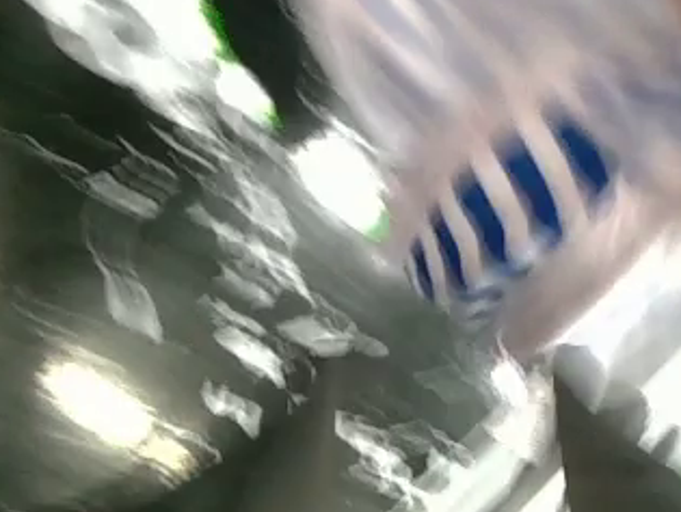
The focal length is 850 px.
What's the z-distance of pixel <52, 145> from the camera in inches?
8.9
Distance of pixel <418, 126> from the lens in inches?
10.0
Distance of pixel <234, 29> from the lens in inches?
9.0
